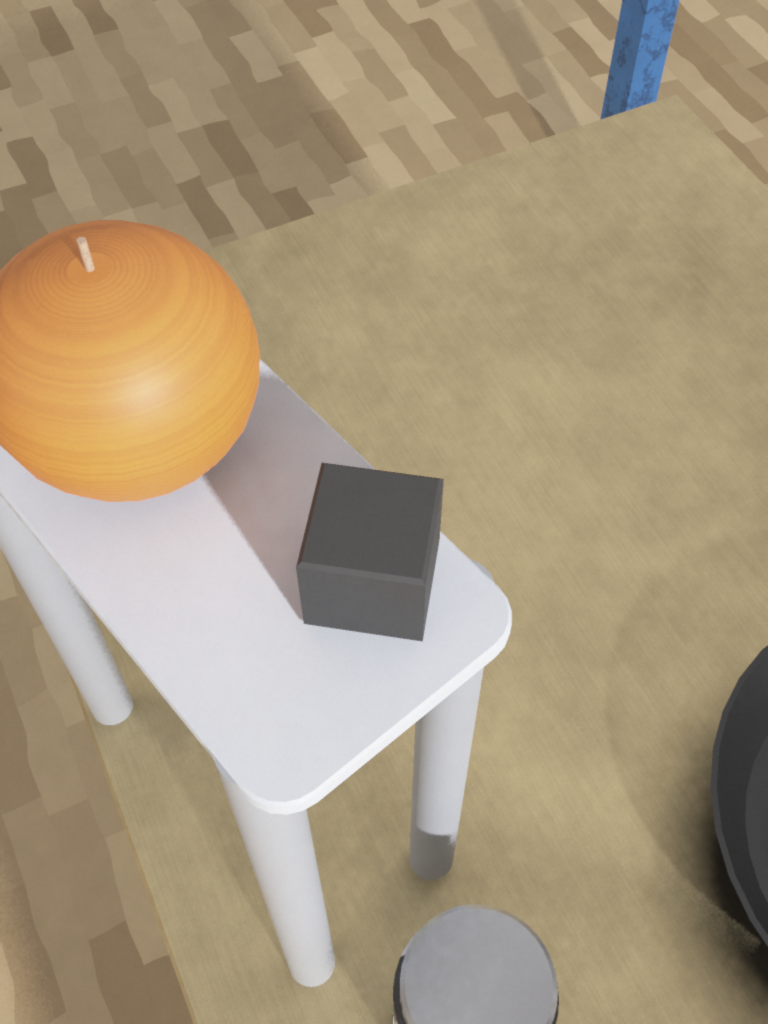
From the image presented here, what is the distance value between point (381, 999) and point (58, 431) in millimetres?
352

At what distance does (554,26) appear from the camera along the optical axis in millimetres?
2255

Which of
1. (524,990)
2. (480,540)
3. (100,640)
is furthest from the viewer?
(480,540)

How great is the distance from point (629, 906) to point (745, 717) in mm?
112

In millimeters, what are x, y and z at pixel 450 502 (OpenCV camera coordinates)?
(40, -6, 688)

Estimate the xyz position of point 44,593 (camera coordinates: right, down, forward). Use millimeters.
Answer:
(-146, 35, 489)

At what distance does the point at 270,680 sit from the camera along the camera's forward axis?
12.72 inches

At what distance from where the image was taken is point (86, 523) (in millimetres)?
352

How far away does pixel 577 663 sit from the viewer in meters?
0.63

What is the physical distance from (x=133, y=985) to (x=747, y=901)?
95.6 cm

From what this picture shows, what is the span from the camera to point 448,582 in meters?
0.34

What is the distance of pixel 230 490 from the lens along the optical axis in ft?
1.18

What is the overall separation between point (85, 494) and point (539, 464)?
0.42 meters

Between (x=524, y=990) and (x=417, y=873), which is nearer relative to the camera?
(x=524, y=990)

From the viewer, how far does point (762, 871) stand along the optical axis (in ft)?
1.85

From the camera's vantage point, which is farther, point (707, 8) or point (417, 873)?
point (707, 8)

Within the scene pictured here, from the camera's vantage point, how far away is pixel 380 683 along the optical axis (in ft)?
1.06

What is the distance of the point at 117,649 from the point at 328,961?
0.21 meters

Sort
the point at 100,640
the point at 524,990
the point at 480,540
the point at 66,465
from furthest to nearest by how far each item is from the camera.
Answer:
the point at 480,540 → the point at 100,640 → the point at 524,990 → the point at 66,465

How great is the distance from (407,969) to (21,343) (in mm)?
289

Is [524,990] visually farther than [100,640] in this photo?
No

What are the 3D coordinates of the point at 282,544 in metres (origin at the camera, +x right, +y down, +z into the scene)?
(-0.031, 0.010, 0.348)

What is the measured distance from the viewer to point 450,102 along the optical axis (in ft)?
6.98
